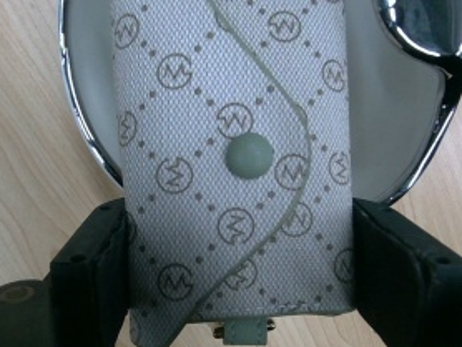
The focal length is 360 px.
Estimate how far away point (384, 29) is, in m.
0.091
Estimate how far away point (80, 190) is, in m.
0.190
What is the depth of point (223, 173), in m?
0.084
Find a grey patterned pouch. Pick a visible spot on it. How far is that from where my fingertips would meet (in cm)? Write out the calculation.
Where the fingertips would meet: pixel (237, 220), depth ≈ 11.2 cm
Grey patterned pouch: pixel (231, 166), depth ≈ 8.3 cm
Forward = object depth - fingertip depth = 8.3 - 11.2 = -2.9 cm
Right of the fingertips ≈ -0.4 cm
Down from the fingertips ≈ -1.4 cm
Distance = sqrt(forward^2 + right^2 + down^2) = sqrt((-2.9)^2 + (-0.4)^2 + (-1.4)^2) = 3.2 cm
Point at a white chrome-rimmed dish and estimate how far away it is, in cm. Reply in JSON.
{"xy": [407, 140], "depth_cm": 11.9}
